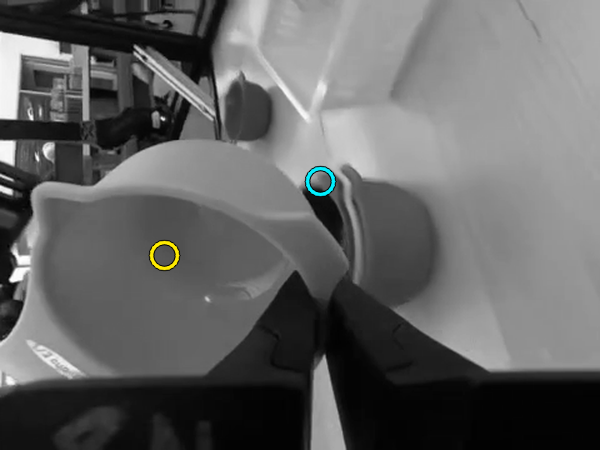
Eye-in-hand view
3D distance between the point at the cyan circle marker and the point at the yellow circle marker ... 0.11 meters
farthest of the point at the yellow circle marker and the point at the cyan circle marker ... The point at the cyan circle marker
